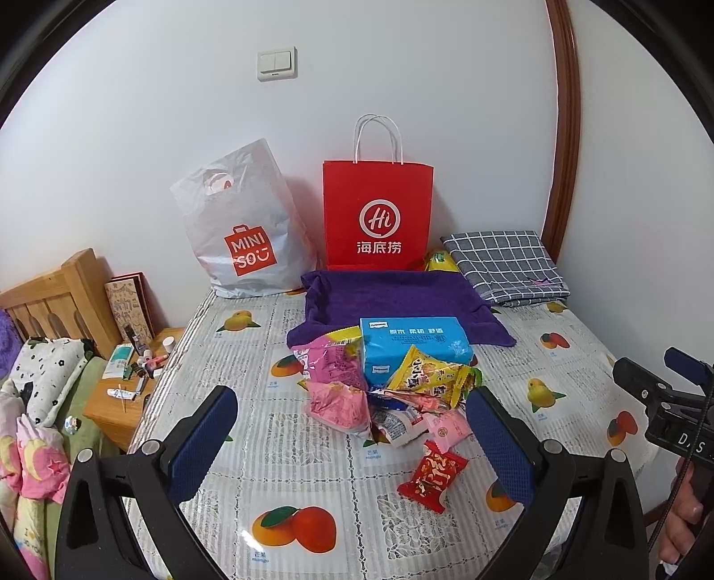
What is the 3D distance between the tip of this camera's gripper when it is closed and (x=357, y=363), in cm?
22.6

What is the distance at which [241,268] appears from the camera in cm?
52.7

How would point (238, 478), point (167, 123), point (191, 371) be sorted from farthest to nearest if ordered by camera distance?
point (167, 123)
point (191, 371)
point (238, 478)

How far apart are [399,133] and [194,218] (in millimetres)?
484

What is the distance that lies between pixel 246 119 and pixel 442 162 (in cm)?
47.8

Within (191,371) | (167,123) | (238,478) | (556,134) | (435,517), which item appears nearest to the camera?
(435,517)

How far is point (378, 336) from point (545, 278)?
55.3 cm

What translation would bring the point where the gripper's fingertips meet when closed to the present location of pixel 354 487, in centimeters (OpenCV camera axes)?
(0.3, 15.3, 11.6)

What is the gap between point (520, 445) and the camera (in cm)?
6.4

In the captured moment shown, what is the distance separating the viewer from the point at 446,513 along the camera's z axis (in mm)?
213

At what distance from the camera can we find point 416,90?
472 millimetres

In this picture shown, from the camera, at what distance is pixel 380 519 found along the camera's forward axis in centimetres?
21.4

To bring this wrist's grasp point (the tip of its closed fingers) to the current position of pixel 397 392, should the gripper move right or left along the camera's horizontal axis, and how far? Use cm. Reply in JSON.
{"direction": "right", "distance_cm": 5.3}

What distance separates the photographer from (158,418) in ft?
0.967

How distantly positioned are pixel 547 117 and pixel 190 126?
960 mm

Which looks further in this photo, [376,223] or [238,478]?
[376,223]

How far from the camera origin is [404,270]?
0.612 m

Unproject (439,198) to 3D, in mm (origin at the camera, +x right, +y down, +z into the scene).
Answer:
(225, -283, 633)

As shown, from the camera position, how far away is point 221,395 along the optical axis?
93 mm

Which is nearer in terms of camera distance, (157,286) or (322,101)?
(322,101)

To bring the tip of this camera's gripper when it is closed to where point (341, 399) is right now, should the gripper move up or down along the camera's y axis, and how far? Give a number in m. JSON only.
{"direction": "down", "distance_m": 0.062}

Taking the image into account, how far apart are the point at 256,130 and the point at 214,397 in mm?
618

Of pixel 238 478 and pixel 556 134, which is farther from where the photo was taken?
pixel 556 134

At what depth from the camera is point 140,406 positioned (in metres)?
0.489

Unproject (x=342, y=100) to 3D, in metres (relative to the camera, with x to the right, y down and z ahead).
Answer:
(-0.019, -0.462, 0.478)

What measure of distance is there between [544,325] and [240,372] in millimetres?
599

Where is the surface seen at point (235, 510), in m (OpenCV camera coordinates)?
(-0.120, 0.208, 0.209)
